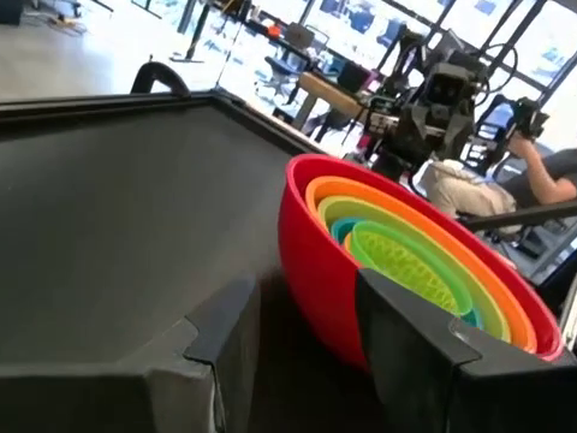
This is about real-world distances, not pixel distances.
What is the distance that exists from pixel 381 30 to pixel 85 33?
9.208ft

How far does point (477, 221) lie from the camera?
0.79 metres

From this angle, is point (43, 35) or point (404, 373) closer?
point (404, 373)

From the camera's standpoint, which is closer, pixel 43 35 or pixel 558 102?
pixel 43 35

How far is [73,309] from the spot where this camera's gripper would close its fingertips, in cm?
21.1

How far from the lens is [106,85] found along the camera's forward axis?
261.1cm

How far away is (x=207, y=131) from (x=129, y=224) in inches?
13.98

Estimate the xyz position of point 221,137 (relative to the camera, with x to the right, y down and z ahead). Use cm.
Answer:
(-11.9, -14.0, 68.9)

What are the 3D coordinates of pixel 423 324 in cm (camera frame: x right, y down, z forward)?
(2.5, 2.0, 7.2)

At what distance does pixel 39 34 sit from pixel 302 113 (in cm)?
216.0

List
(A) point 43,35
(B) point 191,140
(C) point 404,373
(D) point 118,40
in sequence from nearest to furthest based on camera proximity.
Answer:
(C) point 404,373 < (B) point 191,140 < (A) point 43,35 < (D) point 118,40

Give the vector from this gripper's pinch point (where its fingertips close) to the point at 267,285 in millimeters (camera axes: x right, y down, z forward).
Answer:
(-26, 48, 274)

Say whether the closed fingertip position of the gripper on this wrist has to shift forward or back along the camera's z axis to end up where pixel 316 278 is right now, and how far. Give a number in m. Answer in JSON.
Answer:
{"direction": "forward", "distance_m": 0.169}

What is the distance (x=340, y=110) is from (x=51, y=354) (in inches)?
83.09

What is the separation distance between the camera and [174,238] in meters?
0.38

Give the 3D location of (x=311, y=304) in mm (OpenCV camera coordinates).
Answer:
(18, 68, 299)

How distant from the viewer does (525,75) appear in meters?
4.00

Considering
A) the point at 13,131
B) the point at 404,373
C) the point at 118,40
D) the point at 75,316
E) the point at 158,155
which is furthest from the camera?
the point at 118,40

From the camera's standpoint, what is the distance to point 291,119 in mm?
2914

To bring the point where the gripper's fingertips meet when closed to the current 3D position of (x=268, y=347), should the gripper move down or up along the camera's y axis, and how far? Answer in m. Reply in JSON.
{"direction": "down", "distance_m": 0.085}

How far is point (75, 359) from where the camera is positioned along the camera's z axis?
0.23 meters

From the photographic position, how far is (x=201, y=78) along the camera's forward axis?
3.34 metres

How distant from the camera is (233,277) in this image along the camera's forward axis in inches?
14.52

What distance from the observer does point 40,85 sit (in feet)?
7.06

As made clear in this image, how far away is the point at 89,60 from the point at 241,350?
11.202 ft

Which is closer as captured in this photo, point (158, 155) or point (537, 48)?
point (158, 155)

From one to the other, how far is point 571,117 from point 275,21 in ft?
9.83
